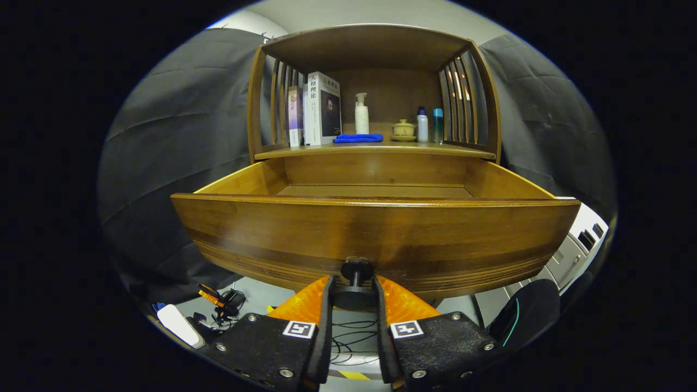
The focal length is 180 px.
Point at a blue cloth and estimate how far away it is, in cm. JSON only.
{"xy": [359, 138], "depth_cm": 48.8}
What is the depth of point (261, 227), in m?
0.143
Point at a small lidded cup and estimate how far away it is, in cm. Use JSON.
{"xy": [404, 129], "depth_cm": 48.3}
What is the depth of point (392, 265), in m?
0.141
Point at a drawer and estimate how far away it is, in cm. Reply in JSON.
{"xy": [376, 234], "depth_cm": 12.8}
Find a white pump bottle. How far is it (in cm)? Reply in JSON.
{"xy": [361, 114], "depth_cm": 49.4}
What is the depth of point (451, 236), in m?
0.120
